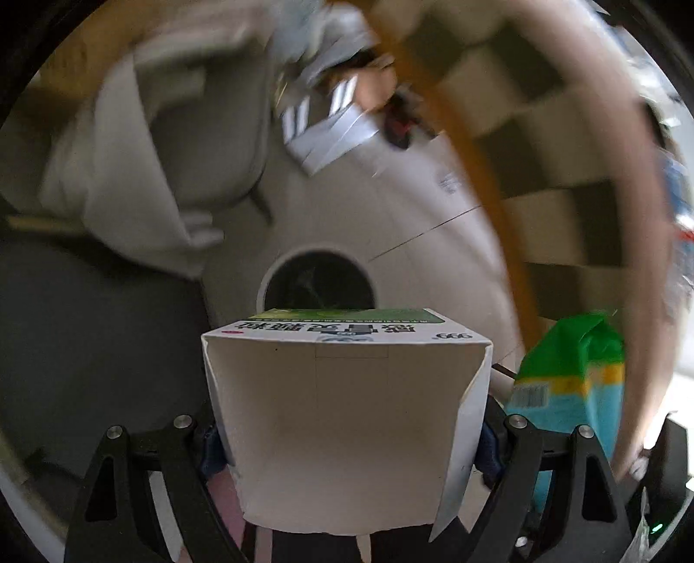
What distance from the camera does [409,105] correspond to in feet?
2.473

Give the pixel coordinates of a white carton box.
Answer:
(342, 415)

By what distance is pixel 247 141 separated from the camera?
0.307m

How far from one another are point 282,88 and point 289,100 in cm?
19.3

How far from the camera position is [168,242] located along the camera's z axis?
0.346 m

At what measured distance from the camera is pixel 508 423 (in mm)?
70

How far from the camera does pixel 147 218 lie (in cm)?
28.2

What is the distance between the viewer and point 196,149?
0.293 meters

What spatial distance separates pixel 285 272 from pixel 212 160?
0.957ft

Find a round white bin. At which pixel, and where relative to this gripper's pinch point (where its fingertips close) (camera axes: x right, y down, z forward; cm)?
[317, 281], offset (-7.9, -6.2, 54.7)

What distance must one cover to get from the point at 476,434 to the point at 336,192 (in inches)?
30.56

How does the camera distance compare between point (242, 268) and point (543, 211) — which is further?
point (242, 268)

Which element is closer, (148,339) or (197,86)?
(197,86)

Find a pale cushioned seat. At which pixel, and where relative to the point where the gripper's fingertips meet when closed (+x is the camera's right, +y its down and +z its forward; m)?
[173,152], offset (-0.252, -0.237, 0.155)

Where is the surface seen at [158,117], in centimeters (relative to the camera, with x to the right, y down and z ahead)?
(-29.6, -27.2, 26.8)

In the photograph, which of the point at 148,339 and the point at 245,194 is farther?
the point at 148,339

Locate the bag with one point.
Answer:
(573, 381)

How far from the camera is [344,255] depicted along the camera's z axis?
522 mm

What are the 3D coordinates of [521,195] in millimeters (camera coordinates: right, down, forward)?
(172, -96, 212)

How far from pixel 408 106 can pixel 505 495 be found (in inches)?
39.78

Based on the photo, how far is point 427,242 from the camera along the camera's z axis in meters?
0.824
